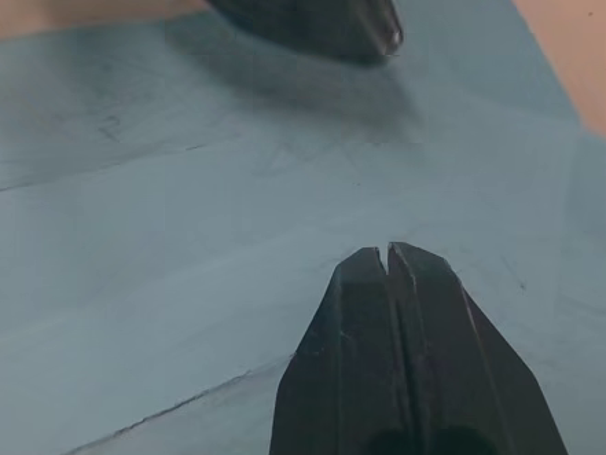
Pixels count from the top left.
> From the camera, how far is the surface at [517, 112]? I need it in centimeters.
Approximately 12.5 cm.
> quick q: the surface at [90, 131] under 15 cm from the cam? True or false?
True.
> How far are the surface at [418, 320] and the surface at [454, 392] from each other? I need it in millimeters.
11 mm
